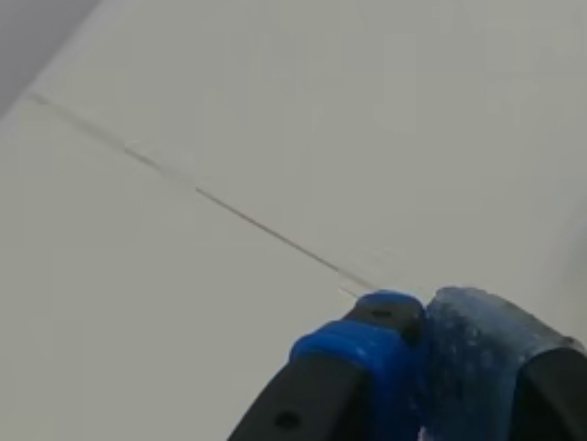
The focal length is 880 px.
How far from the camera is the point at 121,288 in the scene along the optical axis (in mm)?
404

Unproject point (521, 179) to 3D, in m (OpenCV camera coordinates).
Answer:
(0.091, -0.016, 0.345)

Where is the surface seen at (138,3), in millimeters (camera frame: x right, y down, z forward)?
(-87, -122, 514)

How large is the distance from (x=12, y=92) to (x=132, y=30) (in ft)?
0.651

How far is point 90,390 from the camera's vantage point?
0.380 metres

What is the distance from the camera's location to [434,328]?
4.07 inches

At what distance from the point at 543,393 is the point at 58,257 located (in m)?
0.377

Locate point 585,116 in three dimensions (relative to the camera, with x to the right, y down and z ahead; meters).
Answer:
(0.117, -0.041, 0.348)

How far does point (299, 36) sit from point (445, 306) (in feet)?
1.164

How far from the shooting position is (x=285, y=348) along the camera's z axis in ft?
1.145

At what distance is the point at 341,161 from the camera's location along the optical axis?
38.9 centimetres

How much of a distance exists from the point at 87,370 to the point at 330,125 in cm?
15.4

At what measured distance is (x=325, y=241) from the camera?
368 mm

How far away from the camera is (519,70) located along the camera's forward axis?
37.5 centimetres

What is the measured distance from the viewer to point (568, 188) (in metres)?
0.334

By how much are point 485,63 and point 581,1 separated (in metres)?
0.049

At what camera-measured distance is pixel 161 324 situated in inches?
15.07

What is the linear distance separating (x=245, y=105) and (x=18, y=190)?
0.134m
